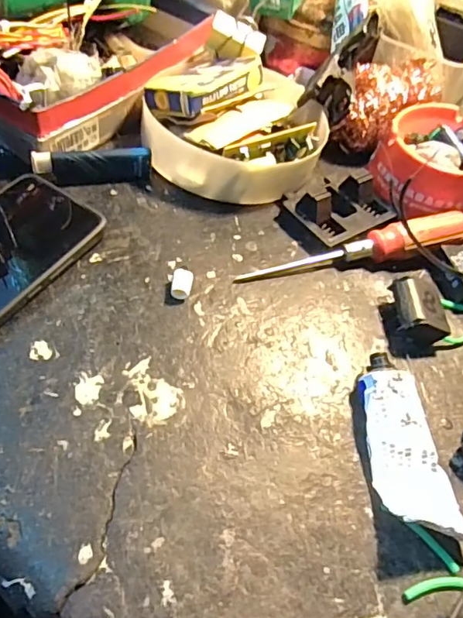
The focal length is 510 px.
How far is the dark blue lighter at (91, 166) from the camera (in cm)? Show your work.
Edge pixels: (31, 168), (150, 164)
Physical span: about 8.3 cm
Apparent span = sqrt((150 - 31)^2 + (168 - 164)^2) = 119 px
Depth = focal length * physical span / apparent span = 510 * 8.3 / 119 = 35.6 cm
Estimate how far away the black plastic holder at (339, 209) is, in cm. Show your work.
Edge pixels: (290, 215), (371, 176)
Physical span: about 6.1 cm
Apparent span = sqrt((371 - 290)^2 + (215 - 176)^2) = 90 px
Depth = focal length * physical span / apparent span = 510 * 6.1 / 90 = 34.6 cm
